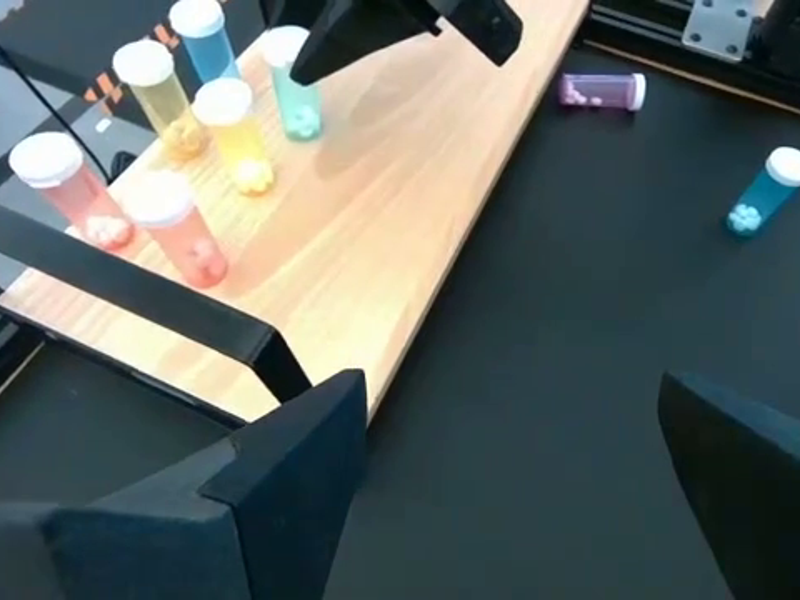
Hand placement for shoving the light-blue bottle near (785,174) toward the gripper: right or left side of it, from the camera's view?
right
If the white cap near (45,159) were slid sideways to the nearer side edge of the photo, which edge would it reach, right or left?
left
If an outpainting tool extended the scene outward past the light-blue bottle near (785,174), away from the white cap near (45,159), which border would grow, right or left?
right
